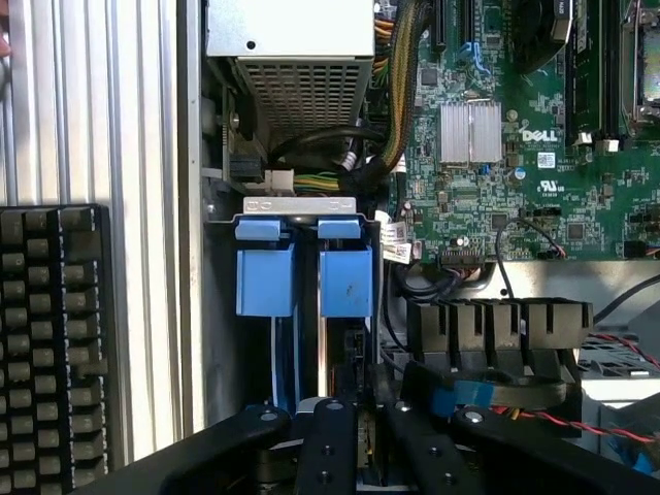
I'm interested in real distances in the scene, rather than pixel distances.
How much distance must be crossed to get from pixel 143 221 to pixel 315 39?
8.95 inches

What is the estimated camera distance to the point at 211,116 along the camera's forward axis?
0.540 feet

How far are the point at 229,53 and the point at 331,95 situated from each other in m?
0.056

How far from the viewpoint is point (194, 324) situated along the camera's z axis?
0.481ft

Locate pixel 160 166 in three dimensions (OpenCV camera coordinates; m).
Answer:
(-0.133, -0.068, 0.319)

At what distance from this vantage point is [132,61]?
0.317 metres

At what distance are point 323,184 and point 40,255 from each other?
0.210 metres

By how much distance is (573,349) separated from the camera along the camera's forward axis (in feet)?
0.753

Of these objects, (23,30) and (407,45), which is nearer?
(407,45)

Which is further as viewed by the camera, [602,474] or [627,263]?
[627,263]

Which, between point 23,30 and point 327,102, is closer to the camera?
point 327,102

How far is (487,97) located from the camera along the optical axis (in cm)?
29.6

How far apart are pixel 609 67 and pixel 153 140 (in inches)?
13.74

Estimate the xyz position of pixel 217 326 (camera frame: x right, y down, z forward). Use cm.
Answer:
(-4.5, 3.0, 16.2)

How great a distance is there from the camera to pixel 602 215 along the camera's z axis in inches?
11.92

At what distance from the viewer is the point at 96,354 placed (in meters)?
0.293

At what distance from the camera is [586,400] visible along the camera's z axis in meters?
0.224
